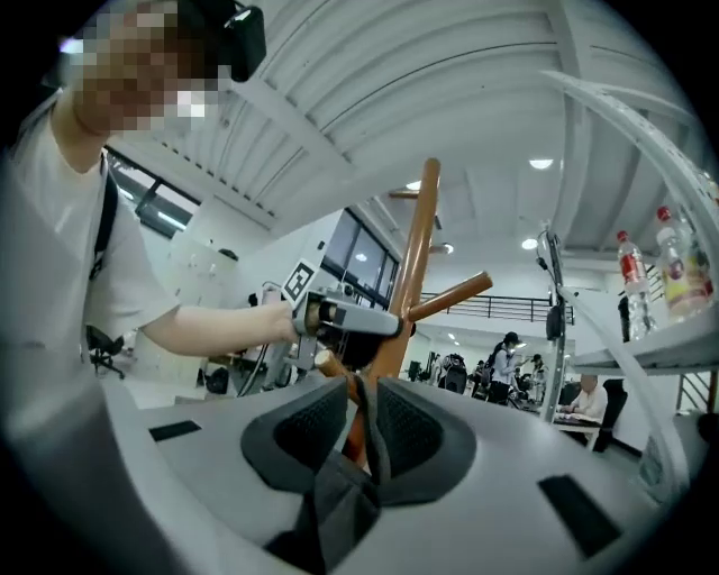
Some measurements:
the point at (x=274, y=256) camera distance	2782mm.
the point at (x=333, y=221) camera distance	3689mm.
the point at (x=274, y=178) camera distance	1743mm.
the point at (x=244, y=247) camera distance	2382mm.
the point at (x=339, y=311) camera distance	192mm.
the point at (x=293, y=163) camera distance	1510mm.
